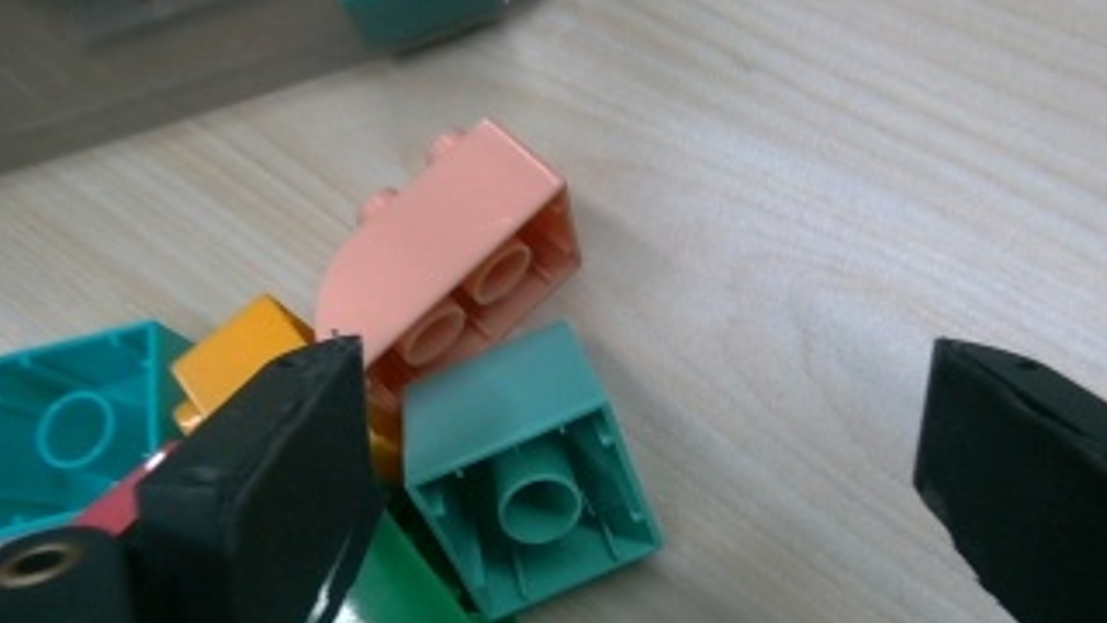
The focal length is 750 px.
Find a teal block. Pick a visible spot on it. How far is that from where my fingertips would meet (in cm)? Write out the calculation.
Where the fingertips would meet: at (635, 372), depth ~ 11.2 cm
Teal block: at (524, 489), depth ~ 12.1 cm
Ahead = object depth - fingertip depth = 12.1 - 11.2 = 0.9 cm
Right of the fingertips ~ -1.7 cm
Down from the fingertips ~ 1.9 cm
Distance = sqrt(ahead**2 + right**2 + down**2) = sqrt(0.9**2 + (-1.7)**2 + 1.9**2) = 2.7 cm
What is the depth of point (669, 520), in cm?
13.3
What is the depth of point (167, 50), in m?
0.17
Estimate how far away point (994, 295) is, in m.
0.14
